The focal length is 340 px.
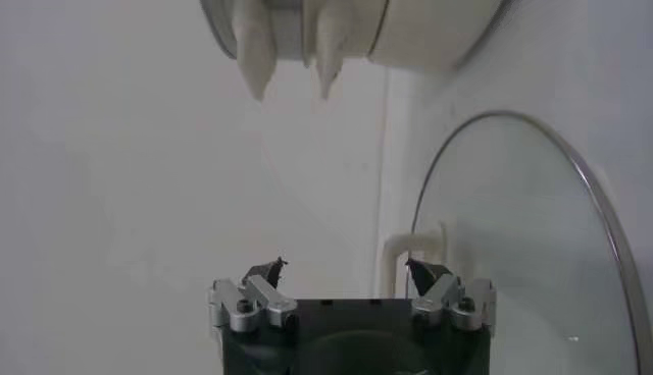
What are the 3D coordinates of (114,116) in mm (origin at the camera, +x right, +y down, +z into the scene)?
(-378, -128, 589)

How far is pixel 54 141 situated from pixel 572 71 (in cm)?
72.1

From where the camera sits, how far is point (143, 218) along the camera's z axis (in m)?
0.581

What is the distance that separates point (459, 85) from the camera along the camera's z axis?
32.2 cm

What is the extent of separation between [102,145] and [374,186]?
0.490 metres

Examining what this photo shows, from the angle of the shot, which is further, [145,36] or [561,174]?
[145,36]

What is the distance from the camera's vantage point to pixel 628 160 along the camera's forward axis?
0.482 ft

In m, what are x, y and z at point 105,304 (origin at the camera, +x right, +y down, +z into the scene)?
(-0.376, 0.194, 0.561)

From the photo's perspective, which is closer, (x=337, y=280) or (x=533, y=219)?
(x=533, y=219)

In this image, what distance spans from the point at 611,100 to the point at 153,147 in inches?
24.55

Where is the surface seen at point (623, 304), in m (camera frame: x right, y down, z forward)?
(0.128, 0.050, 0.143)

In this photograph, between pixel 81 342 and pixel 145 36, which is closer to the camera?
pixel 81 342

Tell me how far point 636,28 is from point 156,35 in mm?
678

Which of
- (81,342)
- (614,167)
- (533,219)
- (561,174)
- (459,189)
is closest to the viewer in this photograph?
(614,167)

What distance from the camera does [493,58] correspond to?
26.6 cm

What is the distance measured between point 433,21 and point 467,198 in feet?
0.483

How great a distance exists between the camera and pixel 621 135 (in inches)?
5.93

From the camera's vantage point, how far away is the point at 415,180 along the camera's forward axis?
0.423 metres

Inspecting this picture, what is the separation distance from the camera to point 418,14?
0.259 metres

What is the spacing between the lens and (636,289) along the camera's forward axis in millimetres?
139

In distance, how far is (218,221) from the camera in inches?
23.52

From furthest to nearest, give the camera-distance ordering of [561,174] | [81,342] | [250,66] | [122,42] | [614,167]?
[122,42]
[81,342]
[250,66]
[561,174]
[614,167]

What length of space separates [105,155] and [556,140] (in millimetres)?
652
